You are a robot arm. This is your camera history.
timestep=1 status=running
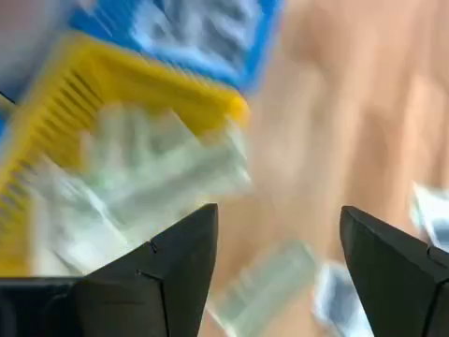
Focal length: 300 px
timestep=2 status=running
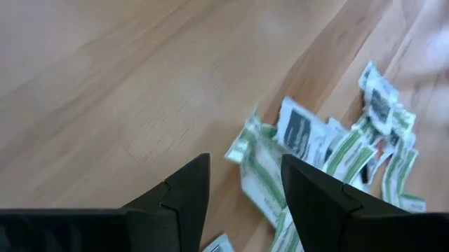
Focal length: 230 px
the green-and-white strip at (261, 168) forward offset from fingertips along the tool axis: 1.2 inches
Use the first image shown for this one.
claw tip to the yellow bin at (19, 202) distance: 6.4 inches
